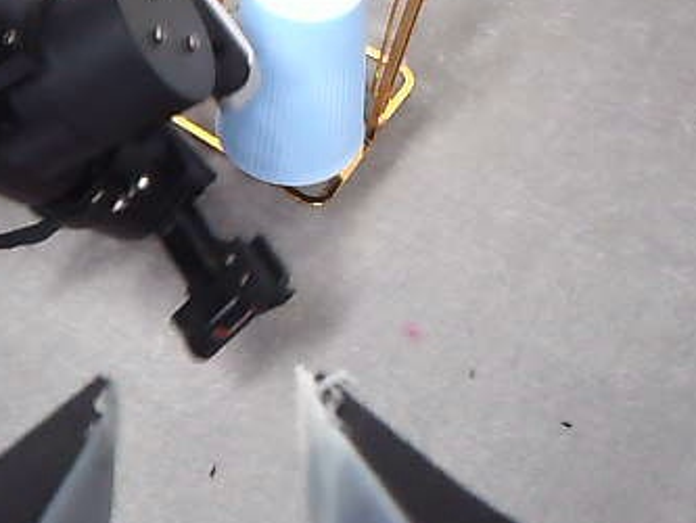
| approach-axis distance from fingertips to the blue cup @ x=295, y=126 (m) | 0.335 |
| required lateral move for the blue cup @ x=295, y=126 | right |
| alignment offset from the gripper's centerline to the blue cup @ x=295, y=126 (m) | 0.036 to the right; 0.054 down |
